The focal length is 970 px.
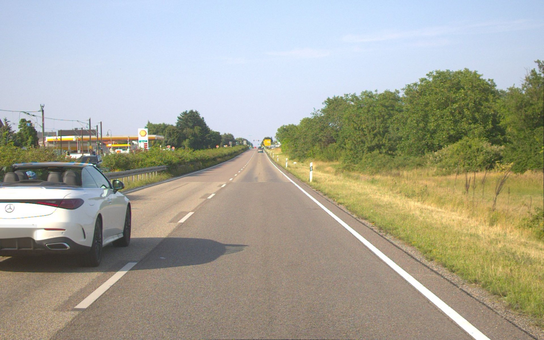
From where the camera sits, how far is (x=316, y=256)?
14214 millimetres

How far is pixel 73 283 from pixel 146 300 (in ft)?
5.29

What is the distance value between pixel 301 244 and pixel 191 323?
7552mm

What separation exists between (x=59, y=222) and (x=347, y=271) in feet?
12.5

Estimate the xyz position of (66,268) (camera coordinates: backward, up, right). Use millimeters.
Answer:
(-11476, -1199, -2406)

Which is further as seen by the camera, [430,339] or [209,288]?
[209,288]

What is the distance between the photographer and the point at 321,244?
1608 cm

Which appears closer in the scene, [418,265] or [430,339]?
[430,339]

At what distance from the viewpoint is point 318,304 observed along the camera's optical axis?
9.78 metres

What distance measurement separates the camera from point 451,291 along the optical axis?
35.5 ft

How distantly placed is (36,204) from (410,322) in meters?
4.50

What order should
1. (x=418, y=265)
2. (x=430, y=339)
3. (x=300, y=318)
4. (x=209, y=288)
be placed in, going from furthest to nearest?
(x=418, y=265) → (x=209, y=288) → (x=300, y=318) → (x=430, y=339)

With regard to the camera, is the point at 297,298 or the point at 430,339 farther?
the point at 297,298

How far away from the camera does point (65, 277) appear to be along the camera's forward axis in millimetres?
11656

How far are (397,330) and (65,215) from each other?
4.41m

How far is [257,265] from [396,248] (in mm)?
3374

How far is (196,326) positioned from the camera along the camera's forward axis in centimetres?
853

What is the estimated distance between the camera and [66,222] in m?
11.0

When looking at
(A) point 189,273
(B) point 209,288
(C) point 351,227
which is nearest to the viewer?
(B) point 209,288

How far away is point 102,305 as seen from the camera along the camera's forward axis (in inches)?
379

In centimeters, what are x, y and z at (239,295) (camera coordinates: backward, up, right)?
(-1044, -137, -33)

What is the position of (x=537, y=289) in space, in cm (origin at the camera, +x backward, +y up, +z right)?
(-1101, -139, 303)

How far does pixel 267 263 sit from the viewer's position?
13.3 m
